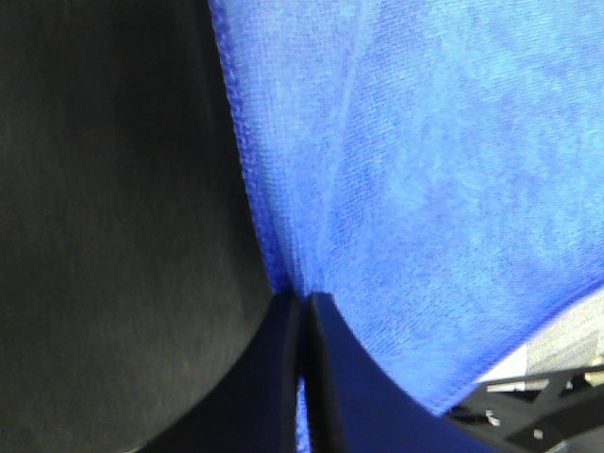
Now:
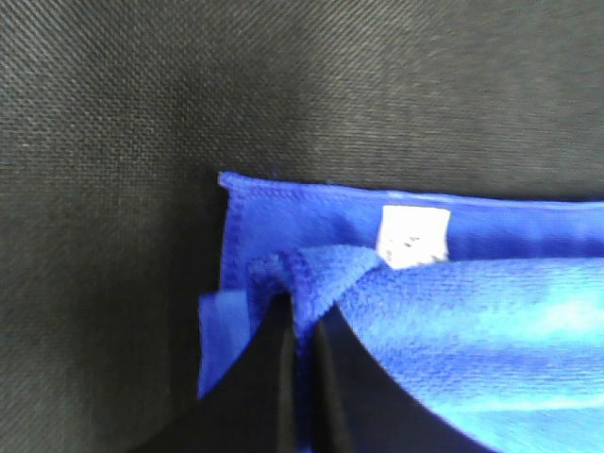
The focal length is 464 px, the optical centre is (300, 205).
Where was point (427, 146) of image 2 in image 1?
out of view
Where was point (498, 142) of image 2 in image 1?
out of view
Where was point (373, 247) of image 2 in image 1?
out of view
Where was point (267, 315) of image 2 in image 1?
on the gripper
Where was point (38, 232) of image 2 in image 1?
out of view
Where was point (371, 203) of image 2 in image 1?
out of view
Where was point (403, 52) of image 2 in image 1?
out of view
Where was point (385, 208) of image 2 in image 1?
out of view
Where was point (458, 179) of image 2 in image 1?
out of view
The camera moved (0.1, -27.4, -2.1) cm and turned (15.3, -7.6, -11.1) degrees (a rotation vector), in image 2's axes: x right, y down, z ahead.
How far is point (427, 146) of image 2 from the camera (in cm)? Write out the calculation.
Match in image 1: out of view, so can't triangulate
Depth by eye ≈ 17.5 cm
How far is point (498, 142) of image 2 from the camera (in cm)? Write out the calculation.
Match in image 1: out of view, so can't triangulate
Depth by eye ≈ 18.4 cm
